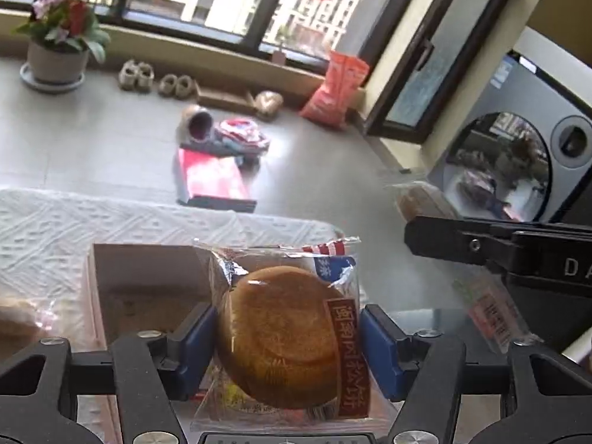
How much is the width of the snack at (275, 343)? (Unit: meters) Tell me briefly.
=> Probably around 0.03 meters.
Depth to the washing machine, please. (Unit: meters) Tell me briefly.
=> It's about 1.42 meters away.
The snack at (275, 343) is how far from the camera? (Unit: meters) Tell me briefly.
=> I'd say 0.12 meters.
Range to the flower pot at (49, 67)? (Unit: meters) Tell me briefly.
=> Roughly 1.48 meters.
